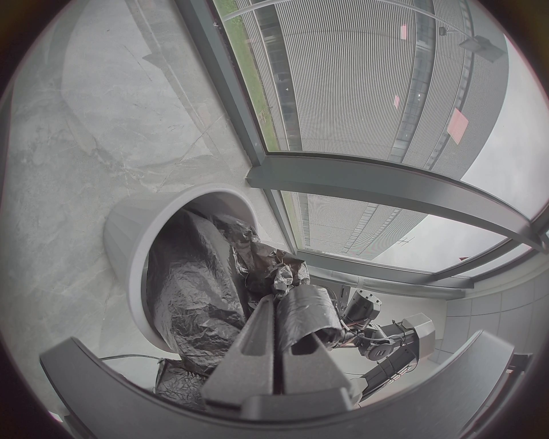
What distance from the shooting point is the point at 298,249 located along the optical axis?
1.734m

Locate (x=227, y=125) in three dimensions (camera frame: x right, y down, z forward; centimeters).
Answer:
(-15.3, -30.3, 41.3)

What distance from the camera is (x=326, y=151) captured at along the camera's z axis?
1.687 ft

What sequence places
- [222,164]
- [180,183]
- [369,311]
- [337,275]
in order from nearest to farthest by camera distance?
[369,311] → [180,183] → [222,164] → [337,275]

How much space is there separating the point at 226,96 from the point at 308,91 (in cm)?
23.8

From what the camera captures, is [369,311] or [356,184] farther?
[356,184]

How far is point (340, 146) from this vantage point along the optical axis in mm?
471

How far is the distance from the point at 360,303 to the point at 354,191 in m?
0.364

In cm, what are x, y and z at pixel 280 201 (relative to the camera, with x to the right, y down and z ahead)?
(3.6, -11.2, 89.9)

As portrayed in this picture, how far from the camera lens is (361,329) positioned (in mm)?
222

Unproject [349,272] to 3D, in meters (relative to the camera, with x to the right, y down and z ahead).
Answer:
(0.844, 0.595, 1.523)

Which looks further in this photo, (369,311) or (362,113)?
(362,113)

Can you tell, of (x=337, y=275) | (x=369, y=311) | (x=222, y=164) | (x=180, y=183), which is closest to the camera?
(x=369, y=311)

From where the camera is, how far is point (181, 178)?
1.061ft

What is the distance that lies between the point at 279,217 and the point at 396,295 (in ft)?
5.773

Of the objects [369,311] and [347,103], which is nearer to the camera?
[369,311]

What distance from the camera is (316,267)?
179.7 cm

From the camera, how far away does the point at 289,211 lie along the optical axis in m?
1.036

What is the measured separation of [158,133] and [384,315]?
2.284 m

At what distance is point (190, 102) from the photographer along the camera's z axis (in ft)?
0.900

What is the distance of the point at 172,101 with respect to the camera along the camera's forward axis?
0.758 ft

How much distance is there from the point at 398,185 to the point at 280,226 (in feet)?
2.647

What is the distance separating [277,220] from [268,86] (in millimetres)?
792
